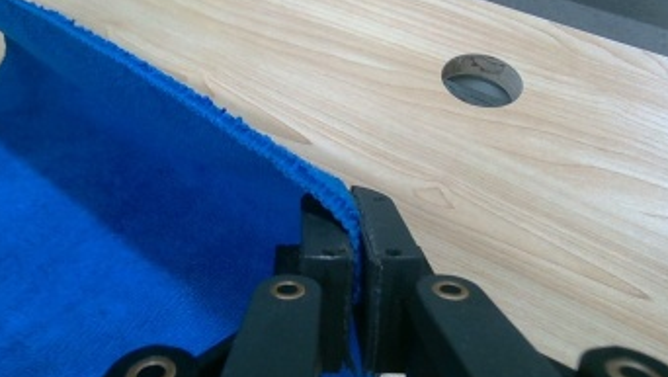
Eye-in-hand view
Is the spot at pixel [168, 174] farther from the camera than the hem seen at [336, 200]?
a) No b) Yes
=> b)
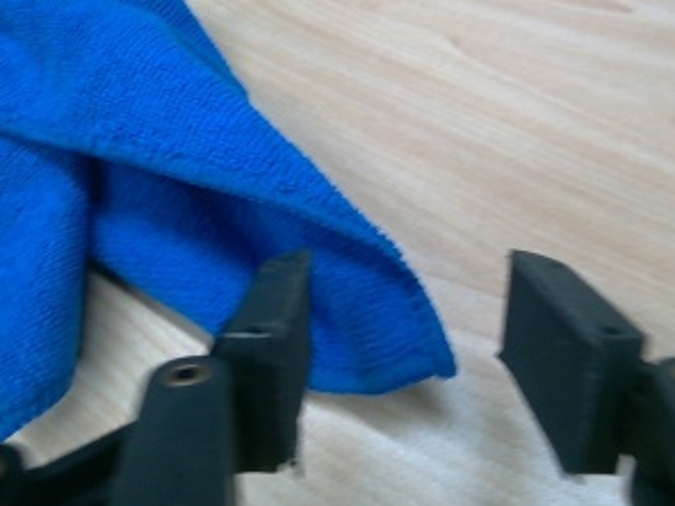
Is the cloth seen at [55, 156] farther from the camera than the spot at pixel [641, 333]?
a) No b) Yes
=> b)
